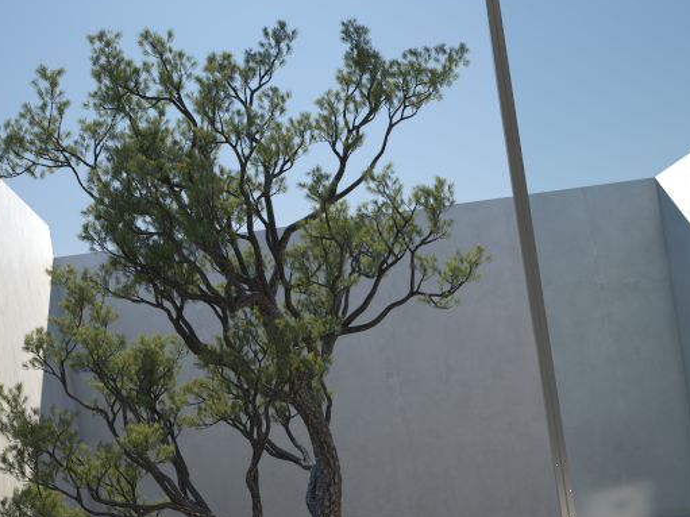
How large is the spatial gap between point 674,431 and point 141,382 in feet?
12.8

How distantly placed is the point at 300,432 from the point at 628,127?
5.99 metres

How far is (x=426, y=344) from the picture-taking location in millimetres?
9515

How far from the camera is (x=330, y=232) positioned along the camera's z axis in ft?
18.0

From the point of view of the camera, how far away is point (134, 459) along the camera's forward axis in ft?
20.8

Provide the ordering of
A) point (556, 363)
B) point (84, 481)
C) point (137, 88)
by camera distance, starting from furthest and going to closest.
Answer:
1. point (137, 88)
2. point (84, 481)
3. point (556, 363)

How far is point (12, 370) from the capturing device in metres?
7.11

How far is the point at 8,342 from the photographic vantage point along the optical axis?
714cm

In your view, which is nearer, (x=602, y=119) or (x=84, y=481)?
(x=602, y=119)

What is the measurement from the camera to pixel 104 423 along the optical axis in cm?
926

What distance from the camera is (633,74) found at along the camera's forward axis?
3.78 meters

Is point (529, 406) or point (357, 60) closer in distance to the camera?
point (357, 60)

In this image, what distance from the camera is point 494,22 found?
12.3 feet

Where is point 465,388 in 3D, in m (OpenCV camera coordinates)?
(0.96, 1.03, 9.48)

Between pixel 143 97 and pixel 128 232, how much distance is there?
819mm

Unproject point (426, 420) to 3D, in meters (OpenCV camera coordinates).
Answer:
(0.64, 1.28, 9.42)

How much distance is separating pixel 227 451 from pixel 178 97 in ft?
13.6

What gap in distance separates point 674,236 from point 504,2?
34.9 inches

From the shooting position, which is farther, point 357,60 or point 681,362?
point 357,60

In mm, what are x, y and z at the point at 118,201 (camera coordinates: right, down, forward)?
(-977, -237, 5268)

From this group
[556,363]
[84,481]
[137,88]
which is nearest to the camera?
[556,363]

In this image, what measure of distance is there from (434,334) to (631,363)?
590 centimetres

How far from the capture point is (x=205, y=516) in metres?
6.24
